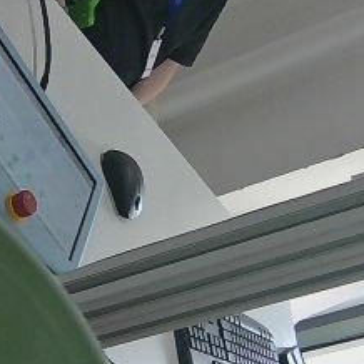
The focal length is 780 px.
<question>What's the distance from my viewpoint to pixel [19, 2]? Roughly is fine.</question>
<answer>107 cm</answer>
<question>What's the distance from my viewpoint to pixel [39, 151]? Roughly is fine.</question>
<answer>93 cm</answer>
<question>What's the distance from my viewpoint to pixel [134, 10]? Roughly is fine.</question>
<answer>155 cm</answer>
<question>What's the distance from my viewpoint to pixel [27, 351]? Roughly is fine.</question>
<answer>21 cm</answer>
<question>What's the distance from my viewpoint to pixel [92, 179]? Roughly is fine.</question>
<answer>103 cm</answer>
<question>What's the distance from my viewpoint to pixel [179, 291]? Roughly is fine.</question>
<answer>49 cm</answer>
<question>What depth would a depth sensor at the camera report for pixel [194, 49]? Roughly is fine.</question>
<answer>179 cm</answer>
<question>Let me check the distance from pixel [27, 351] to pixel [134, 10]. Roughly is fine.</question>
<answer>139 cm</answer>
